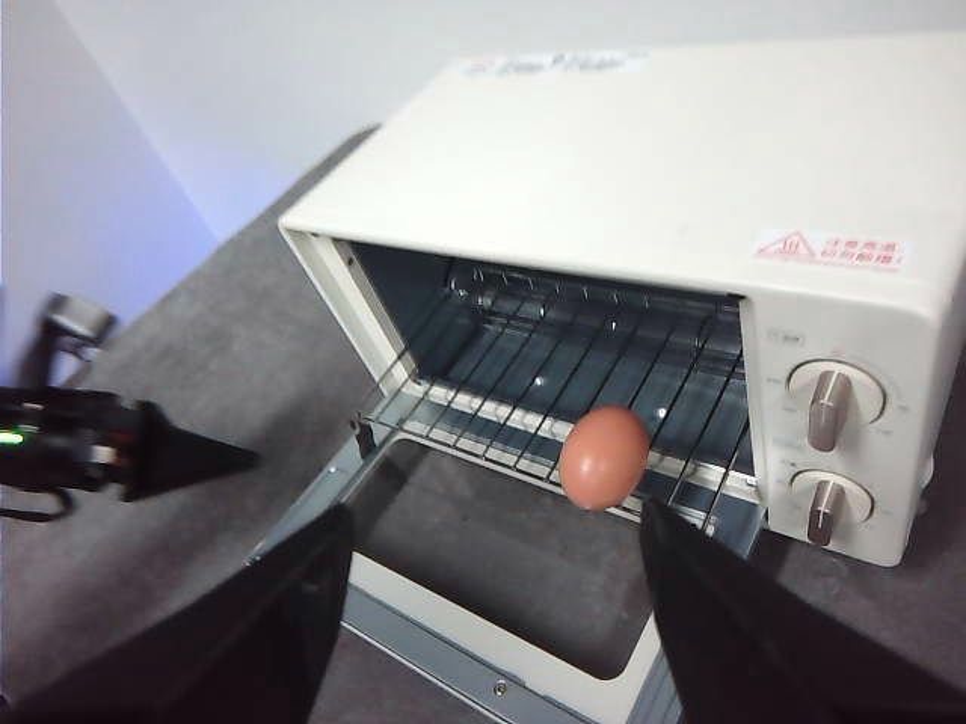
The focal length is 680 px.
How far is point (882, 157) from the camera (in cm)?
29.5
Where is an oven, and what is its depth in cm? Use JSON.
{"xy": [571, 233], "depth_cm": 32.6}
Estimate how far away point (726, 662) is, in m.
0.086
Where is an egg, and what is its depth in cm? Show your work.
Pixel: (601, 463)
Edges: (579, 506), (628, 409)
Size in pixels = sqrt((628 - 579)**2 + (506 - 409)**2) = 109 px
Real size ~ 6.2 cm
Depth = focal length * real size / size in pixels = 680 * 6.2 / 109 = 38.7 cm
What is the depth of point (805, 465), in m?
0.321
